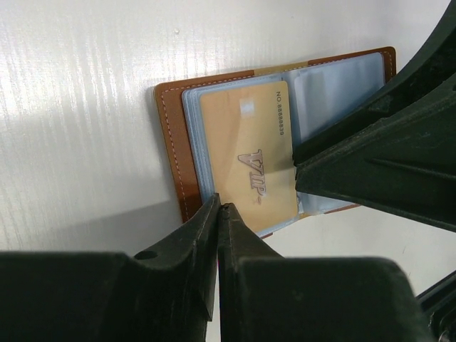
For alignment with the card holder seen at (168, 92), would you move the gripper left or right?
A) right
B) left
B) left

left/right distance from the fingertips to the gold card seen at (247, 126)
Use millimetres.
16mm to the right

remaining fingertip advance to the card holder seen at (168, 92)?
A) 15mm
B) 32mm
B) 32mm

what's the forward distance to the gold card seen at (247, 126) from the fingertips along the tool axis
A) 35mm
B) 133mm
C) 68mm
A) 35mm

